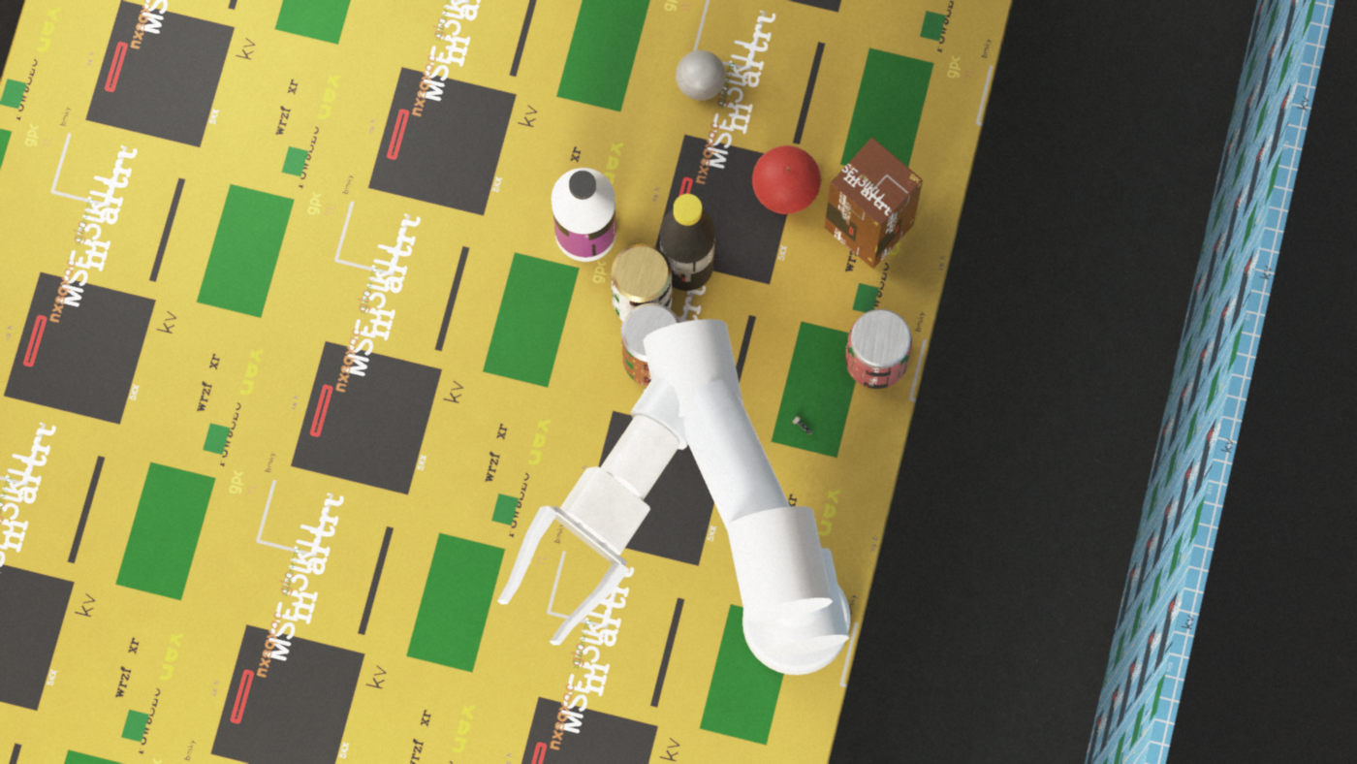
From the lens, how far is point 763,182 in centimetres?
457.7

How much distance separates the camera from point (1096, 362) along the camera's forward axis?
5255 mm

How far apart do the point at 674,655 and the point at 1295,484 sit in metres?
1.073

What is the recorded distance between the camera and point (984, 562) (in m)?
5.192

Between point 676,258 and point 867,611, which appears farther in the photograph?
point 867,611

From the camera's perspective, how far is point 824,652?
4.476 metres

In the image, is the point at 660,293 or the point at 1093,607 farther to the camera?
the point at 1093,607

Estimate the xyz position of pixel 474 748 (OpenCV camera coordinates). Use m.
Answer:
(-0.223, 0.400, 4.485)

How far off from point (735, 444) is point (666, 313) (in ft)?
0.999

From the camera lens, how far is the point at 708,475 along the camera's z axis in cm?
422.2

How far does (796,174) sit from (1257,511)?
96.4cm

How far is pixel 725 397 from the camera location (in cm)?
425.3

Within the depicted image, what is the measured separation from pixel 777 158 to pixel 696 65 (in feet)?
0.475

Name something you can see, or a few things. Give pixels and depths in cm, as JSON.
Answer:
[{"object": "ball", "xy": [701, 75], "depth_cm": 461.2}, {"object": "bottle", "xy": [688, 243], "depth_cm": 445.3}]

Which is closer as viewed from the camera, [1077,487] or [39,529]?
[39,529]

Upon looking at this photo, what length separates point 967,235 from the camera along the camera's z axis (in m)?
5.295

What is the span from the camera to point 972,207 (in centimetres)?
530.4

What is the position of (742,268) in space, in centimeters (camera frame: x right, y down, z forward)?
(7.2, -12.8, 461.6)
